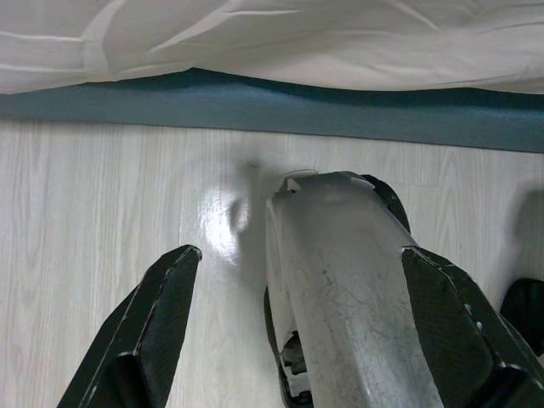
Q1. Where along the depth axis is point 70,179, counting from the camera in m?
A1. 0.513 m from the camera.

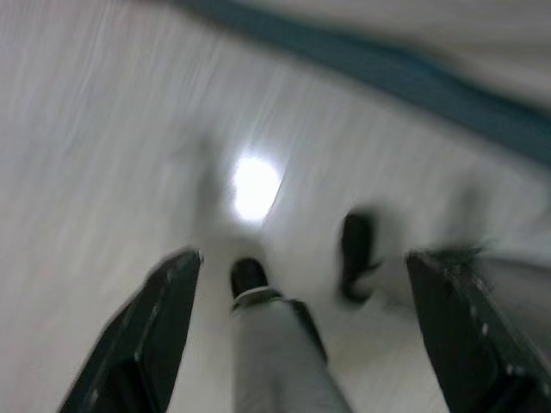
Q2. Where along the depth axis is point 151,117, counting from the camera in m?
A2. 0.598 m from the camera.

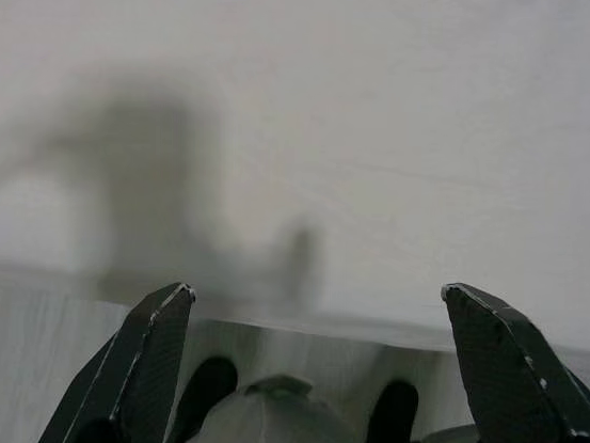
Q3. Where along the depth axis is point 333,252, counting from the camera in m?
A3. 0.210 m from the camera.

